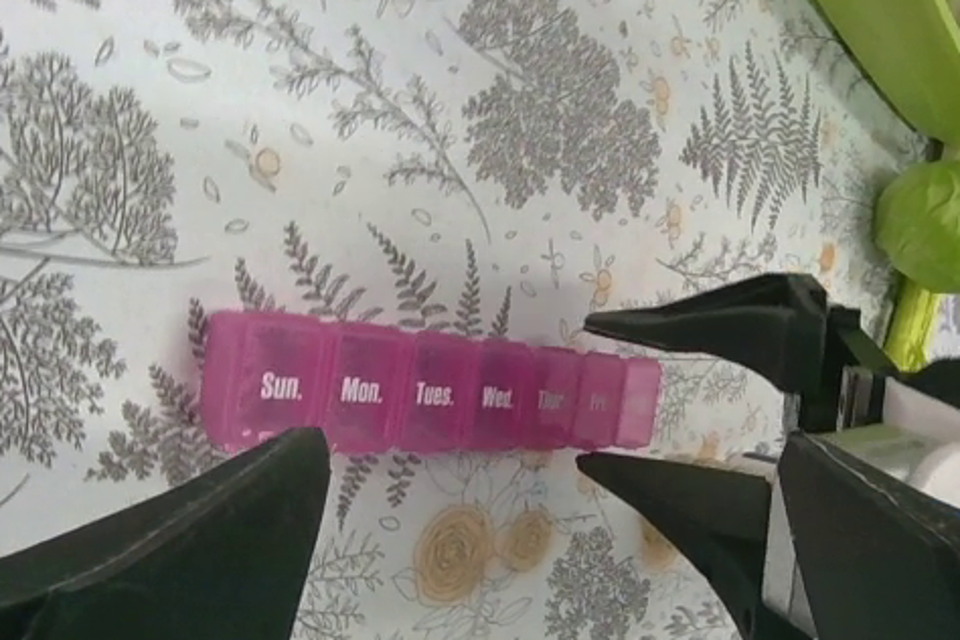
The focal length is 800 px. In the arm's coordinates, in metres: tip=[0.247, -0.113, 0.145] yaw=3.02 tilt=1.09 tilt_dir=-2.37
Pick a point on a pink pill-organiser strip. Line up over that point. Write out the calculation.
Pink pill-organiser strip: pixel (385, 387)
Spot straight below the gripper: (263, 389)
Error right in the image: about 0.040 m
Error up in the image: about -0.004 m
Image right, in the arm's axes = (cos(yaw), sin(yaw)) = (cos(3.02), sin(3.02)) = (-0.993, 0.121)
Image up, in the arm's axes = (-sin(yaw), cos(yaw)) = (-0.121, -0.993)
Move = error right * image right + error up * image up = 0.040 * (-0.993, 0.121) + (-0.004) * (-0.121, -0.993) = (-0.039, 0.009) m
Target = tip + move = (0.247, -0.113) + (-0.039, 0.009) = (0.208, -0.104) m
Distance to move = sqrt((-0.039)^2 + 0.009^2) = 0.040 m
Lined up already (within 0.02 m)? 0.040 >= 0.02, so no
